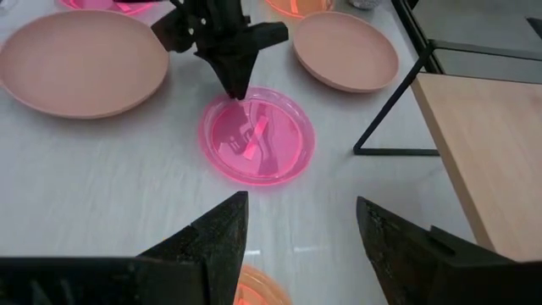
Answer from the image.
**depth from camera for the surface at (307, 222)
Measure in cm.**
From the lens, the surface at (307, 222) is about 33.4 cm away.

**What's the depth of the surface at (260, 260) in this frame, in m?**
The range from the camera to the surface at (260, 260) is 0.301 m.

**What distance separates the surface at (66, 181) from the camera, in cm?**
From the viewpoint of this photo, the surface at (66, 181) is 29.9 cm away.

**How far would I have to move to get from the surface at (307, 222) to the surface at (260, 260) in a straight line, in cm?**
The distance of the surface at (307, 222) from the surface at (260, 260) is about 7.3 cm.

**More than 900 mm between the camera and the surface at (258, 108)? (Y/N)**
N

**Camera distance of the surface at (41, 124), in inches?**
Seen from the camera, the surface at (41, 124) lies at a depth of 12.8 in.

